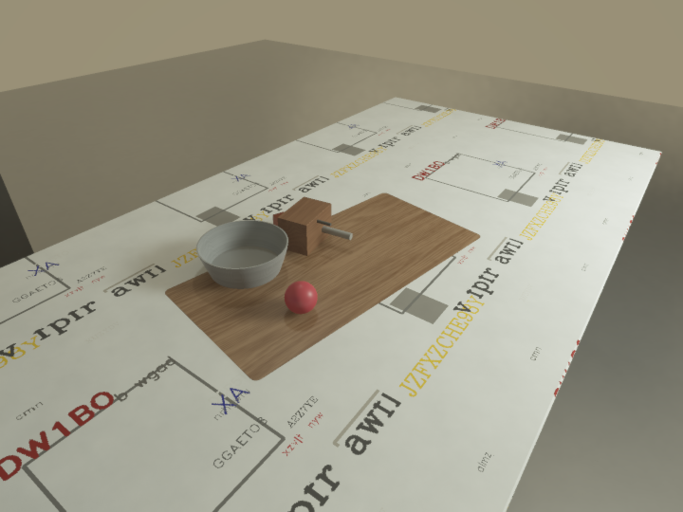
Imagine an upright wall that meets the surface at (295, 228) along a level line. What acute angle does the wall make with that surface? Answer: 0°
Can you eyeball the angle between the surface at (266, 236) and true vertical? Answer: 17°
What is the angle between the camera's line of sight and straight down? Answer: 56°
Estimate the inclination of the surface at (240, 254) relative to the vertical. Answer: 90°
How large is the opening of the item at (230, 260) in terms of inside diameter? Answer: 12.6cm
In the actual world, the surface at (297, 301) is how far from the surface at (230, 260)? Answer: 17.0cm
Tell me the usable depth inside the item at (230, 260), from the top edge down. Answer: 3.9cm
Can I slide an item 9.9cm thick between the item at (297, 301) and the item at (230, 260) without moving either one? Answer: no
